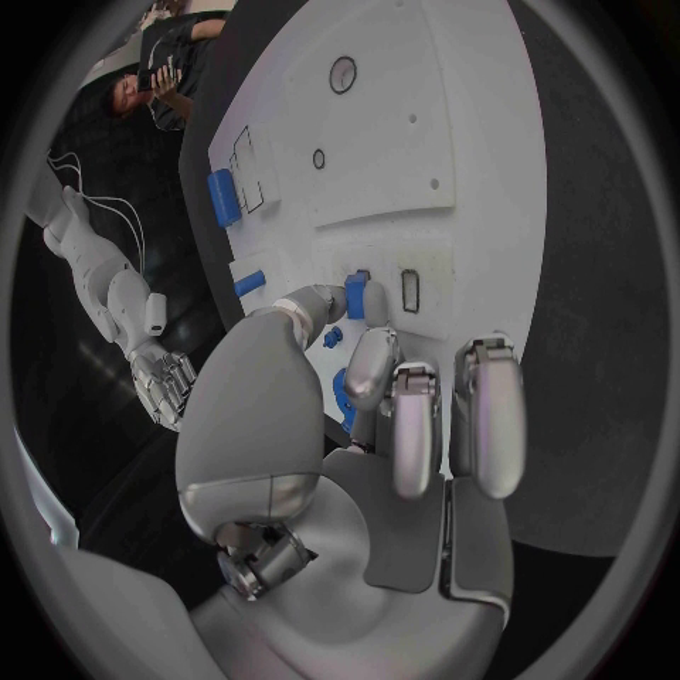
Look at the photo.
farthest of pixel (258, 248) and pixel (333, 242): Pixel (258, 248)
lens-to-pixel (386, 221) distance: 11.7 centimetres
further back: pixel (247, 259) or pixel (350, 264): Pixel (247, 259)
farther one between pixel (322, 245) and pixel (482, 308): Pixel (322, 245)
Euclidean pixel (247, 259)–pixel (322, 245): 14.3 centimetres
